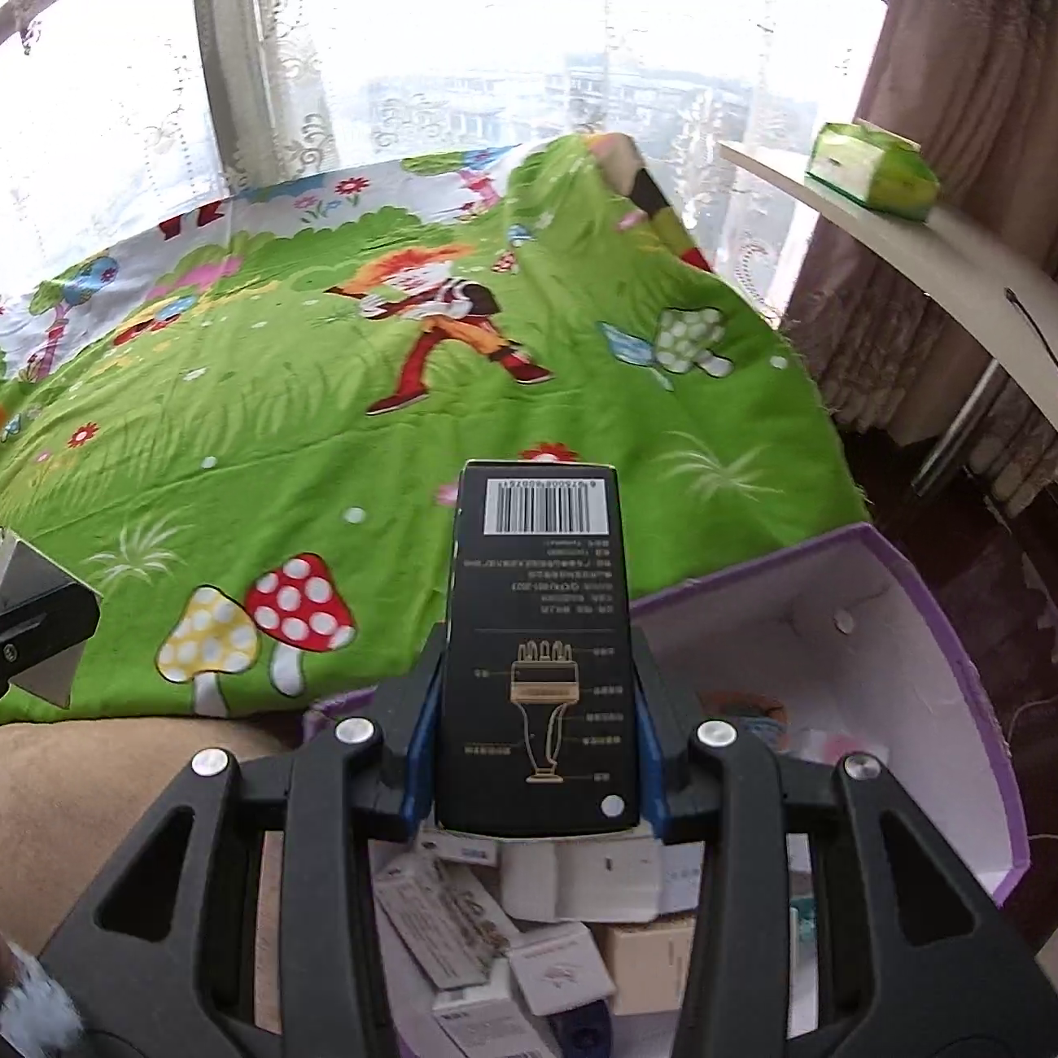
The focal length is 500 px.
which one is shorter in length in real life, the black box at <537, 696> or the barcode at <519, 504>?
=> barcode
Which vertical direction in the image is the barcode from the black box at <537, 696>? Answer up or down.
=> up
